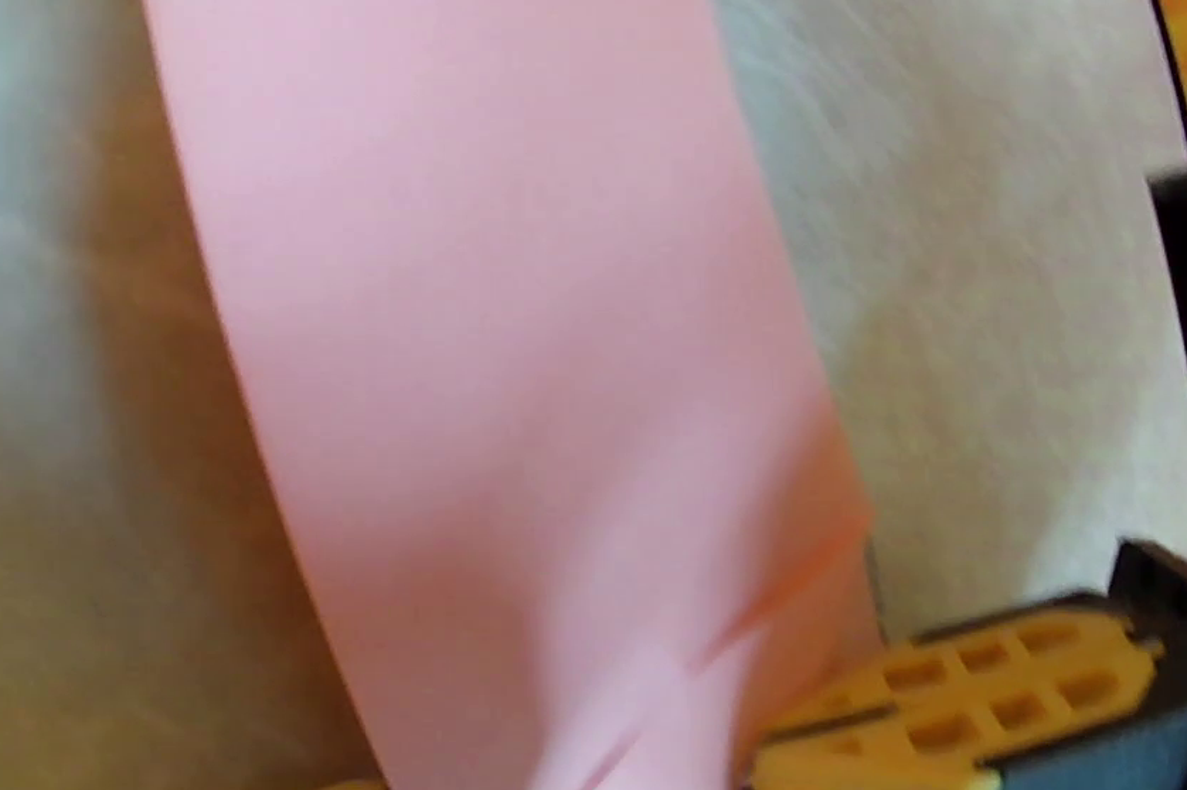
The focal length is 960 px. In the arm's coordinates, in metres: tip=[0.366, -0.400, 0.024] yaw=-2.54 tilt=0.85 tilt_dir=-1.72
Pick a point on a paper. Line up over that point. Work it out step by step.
Paper: at (543, 414)
Spot straight below the gripper: (435, 749)
Offset right in the picture ≈ 0.015 m
Offset up in the picture ≈ 0.038 m
Picture right, in the arm's axes = (cos(yaw), sin(yaw)) = (cos(-2.54), sin(-2.54)) = (-0.824, -0.566)
Picture up, in the arm's axes = (-sin(yaw), cos(yaw)) = (0.566, -0.824)
Move = offset right * picture right + offset up * picture up = 0.015 * (-0.824, -0.566) + 0.038 * (0.566, -0.824) = (0.009, -0.040) m
Goal = tip + move = (0.366, -0.400) + (0.009, -0.040) = (0.375, -0.440) m
Length of the move = sqrt(0.009^2 + (-0.040)^2) = 0.041 m
Already lined up (within 0.02 m)? 0.041 >= 0.02, so no
